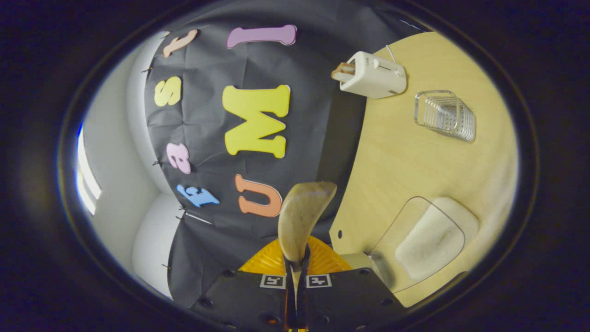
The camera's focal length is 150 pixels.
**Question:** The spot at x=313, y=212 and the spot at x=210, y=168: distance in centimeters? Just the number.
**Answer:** 83.2

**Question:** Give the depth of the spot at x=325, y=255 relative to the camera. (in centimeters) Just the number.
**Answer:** 9.9

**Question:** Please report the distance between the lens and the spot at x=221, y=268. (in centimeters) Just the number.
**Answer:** 85.4

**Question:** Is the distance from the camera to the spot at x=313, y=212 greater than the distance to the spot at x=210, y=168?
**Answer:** No

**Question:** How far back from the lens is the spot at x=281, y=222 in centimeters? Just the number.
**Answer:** 9.7

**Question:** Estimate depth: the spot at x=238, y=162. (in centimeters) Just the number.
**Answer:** 73.3

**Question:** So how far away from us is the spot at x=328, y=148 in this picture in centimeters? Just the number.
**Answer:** 65.1

